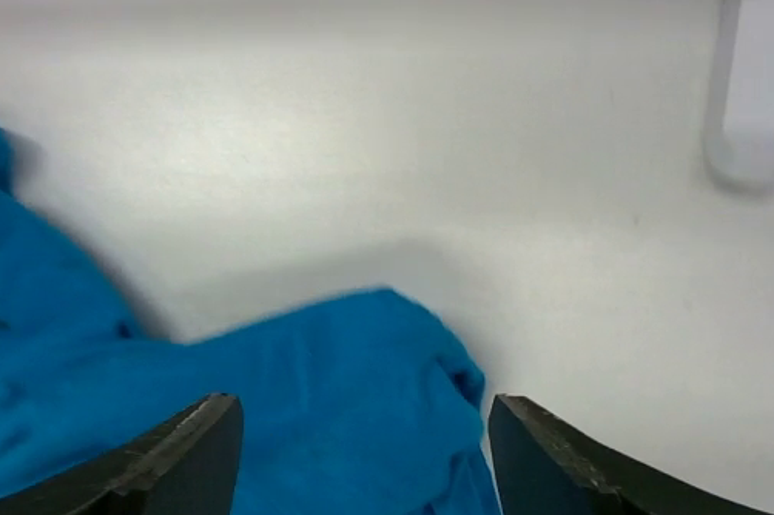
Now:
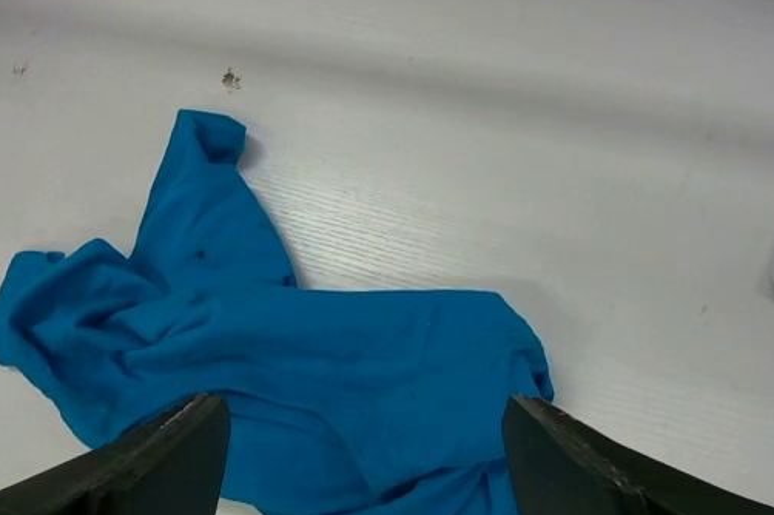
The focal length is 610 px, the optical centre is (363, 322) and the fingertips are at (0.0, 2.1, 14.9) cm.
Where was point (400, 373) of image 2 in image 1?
[292, 425]
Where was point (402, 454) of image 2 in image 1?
out of view
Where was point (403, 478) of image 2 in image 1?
out of view
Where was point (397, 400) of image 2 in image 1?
[296, 465]
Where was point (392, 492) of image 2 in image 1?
out of view
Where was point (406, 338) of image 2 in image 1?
[286, 377]
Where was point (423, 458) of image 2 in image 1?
out of view
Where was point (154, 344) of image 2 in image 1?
out of view
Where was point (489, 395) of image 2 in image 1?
[406, 430]
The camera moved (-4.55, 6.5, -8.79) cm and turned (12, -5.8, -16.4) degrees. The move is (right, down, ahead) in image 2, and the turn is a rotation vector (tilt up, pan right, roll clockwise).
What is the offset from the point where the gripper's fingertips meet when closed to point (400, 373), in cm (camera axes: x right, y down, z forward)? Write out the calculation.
Match in image 1: (292, 425)
Lens distortion: small
Without the rotation = (292, 425) rotated by (-12, 5.8, 16.4) degrees = (305, 543)
Parallax in y = 543 − 373 = 170 px
Pixels from centre = 543 − 322 = 221 px
Depth = (focal length × move down − pixels from centre × move ahead) / parallax = (610 × 6.5 − 221 × (-8.79)) / 170 = (3965 − (-1942.59)) / 170 = 5907.59 / 170 = 34.8 cm
Right of the camera = (x − centre x) × depth / focal length = (400 − 363) × 34.8 / 610 = 2.1 cm
Down from the camera = (y − centre y) × depth / focal length = (373 − 322) × 34.8 / 610 = 2.9 cm
From the fingertips = (right, down, depth) − fingertips = (2.1, 2.9, 34.8) − (0.0, 2.1, 14.9) = (2.1, 0.8, 19.9) cm
Between the fingers? no
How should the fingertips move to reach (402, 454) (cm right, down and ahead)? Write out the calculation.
Match in image 1: out of view, so can't triangulate
Estimated depth ≈ 32.6 cm
Right of the camera = (x − centre x) × depth / focal length = (402 − 363) × 32.6 / 610 = 2.1 cm
Down from the camera = (y − centre y) × depth / focal length = (454 − 322) × 32.6 / 610 = 7.1 cm
From the fingertips = (right, down, depth) − fingertips = (2.1, 7.1, 32.6) − (0.0, 2.1, 14.9) = (2.1, 5.0, 17.7) cm
Between the fingers? no
